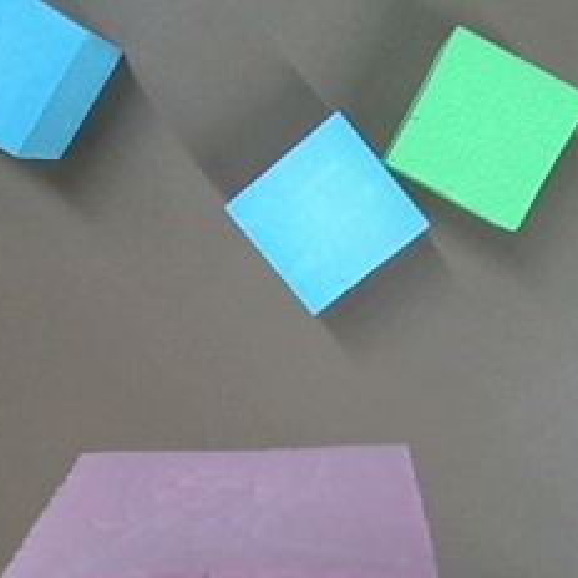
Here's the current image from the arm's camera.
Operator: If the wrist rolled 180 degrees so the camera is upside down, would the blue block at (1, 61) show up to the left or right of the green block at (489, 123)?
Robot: Right.
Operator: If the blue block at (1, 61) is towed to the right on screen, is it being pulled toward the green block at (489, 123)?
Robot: Yes.
